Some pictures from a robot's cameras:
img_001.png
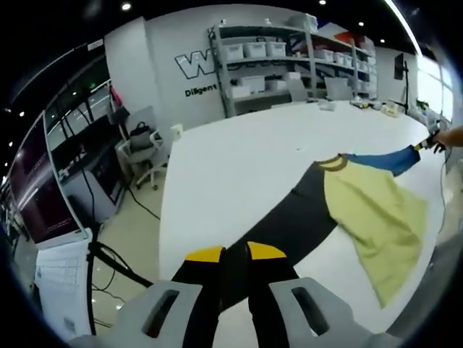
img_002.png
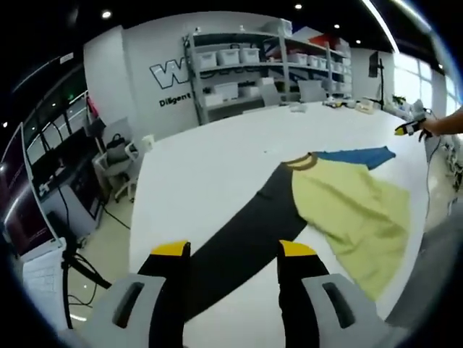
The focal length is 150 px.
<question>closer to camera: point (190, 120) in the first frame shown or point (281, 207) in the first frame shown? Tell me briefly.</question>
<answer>Pretty sure it's point (281, 207) in the first frame shown.</answer>
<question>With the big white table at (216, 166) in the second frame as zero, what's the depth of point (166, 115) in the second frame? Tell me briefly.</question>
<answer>It's 1.708 meters deeper.</answer>
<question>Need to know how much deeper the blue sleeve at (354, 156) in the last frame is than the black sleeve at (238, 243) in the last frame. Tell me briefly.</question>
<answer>It's 0.161 meters deeper.</answer>
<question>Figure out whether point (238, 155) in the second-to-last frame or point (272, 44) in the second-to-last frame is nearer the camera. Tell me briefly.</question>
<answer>Point (238, 155) in the second-to-last frame is closer to the camera.</answer>
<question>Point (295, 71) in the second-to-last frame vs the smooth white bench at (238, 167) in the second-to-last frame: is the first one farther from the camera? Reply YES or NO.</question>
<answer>YES</answer>
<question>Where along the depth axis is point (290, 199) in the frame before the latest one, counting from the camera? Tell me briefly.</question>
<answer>Approximately 0.343 meters.</answer>
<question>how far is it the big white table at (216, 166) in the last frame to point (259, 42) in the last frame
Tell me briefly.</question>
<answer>The distance is about 3.110 meters.</answer>
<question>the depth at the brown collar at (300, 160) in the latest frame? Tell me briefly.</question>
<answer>Maybe 0.455 meters.</answer>
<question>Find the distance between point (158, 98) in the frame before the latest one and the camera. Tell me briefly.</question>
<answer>Roughly 1.856 meters from the viewpoint.</answer>
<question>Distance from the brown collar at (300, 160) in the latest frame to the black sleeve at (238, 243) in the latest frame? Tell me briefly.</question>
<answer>About 0.323 meters apart.</answer>
